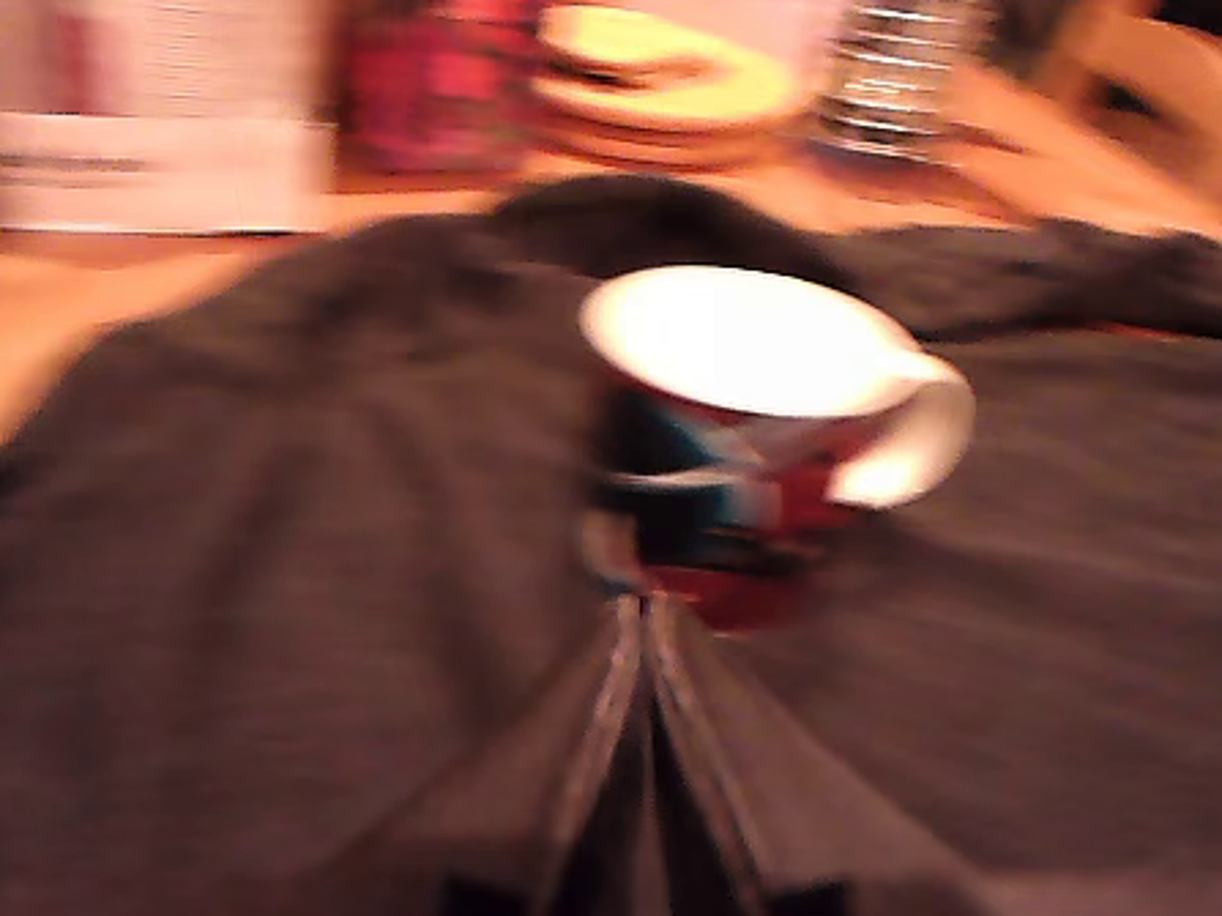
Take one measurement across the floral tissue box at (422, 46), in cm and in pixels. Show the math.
Physical span ~ 10.0 cm
Endpoints: (348, 37), (538, 60)
Apparent span = sqrt((538 - 348)**2 + (60 - 37)**2) = 191 px
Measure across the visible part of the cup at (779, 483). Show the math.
Physical span ~ 9.8 cm
Endpoints: (774, 275), (782, 597)
Apparent span = sqrt((782 - 774)**2 + (597 - 275)**2) = 322 px
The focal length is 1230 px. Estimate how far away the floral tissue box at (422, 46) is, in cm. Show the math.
Depth = focal length * physical span / apparent span = 1230 * 10.0 / 191 = 64.4 cm
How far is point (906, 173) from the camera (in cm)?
74.6
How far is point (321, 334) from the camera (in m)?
0.44
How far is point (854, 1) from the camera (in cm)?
72.2
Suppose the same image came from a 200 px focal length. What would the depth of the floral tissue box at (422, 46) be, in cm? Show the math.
Depth = focal length * physical span / apparent span = 200 * 10.0 / 191 = 10.5 cm
